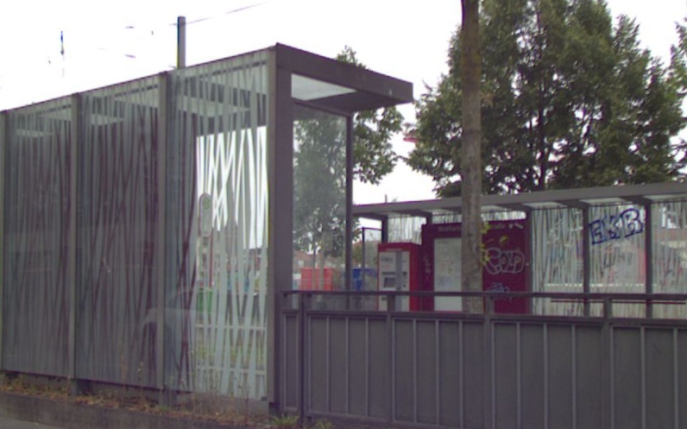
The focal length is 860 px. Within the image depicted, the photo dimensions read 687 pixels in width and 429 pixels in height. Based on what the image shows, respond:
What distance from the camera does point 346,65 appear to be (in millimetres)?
6905

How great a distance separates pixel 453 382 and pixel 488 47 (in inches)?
84.5

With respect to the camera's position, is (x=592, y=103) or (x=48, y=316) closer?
(x=48, y=316)

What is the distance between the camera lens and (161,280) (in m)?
7.18

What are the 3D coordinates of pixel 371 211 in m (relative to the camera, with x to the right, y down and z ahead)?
(0.57, -0.06, 18.53)

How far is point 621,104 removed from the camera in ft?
90.4

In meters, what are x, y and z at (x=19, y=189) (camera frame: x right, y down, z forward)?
(-3.26, -0.25, 8.42)

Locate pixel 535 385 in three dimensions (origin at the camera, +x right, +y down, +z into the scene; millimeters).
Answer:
(1080, 942, 4950)

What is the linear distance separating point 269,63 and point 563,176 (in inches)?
970

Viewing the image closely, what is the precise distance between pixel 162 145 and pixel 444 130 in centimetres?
2466

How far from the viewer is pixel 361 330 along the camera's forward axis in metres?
5.72

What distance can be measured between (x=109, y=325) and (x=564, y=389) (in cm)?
419

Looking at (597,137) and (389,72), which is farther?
(597,137)

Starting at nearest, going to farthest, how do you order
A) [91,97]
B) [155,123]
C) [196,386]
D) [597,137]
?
[196,386], [155,123], [91,97], [597,137]

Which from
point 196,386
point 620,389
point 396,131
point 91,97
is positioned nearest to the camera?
point 620,389

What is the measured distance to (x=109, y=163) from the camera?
24.8 feet

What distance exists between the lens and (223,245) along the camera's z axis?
6616 millimetres

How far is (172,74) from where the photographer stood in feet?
22.9

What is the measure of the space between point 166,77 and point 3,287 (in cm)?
291

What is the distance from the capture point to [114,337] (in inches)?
293

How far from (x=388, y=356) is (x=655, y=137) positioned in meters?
26.6

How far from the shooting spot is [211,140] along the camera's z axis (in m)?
6.97

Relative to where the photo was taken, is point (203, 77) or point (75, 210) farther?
point (75, 210)
